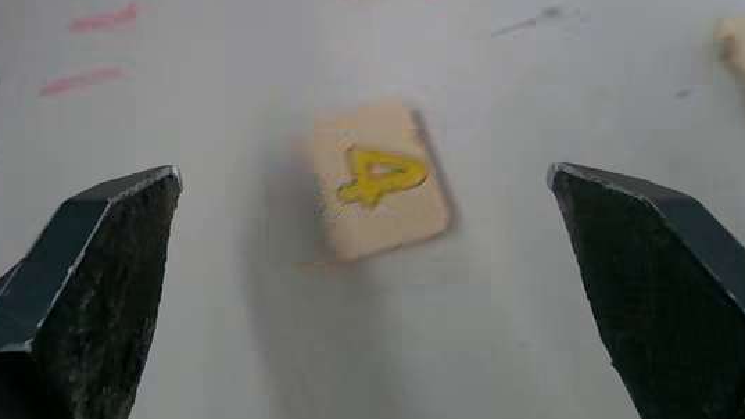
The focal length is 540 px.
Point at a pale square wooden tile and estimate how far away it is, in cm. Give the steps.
Pixel: (373, 168)
Opposite edges: (321, 196), (432, 161)
Span in pixels = sqrt((432 - 321)^2 + (196 - 161)^2) = 116 px
Actual span: about 2.8 cm
Depth = focal length * actual span / span in pixels = 540 * 2.8 / 116 = 13.0 cm
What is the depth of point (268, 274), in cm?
11.7
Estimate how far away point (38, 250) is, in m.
0.064
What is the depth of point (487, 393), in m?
0.102
